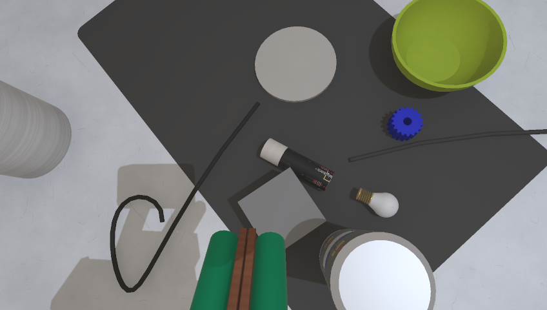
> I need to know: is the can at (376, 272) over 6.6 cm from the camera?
yes
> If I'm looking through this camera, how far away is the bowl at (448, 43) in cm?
32.0 cm
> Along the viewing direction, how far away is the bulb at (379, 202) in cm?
27.8 cm
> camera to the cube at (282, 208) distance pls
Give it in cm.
25.3 cm
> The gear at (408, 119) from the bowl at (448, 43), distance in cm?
9.7 cm
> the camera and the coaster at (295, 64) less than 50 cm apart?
yes
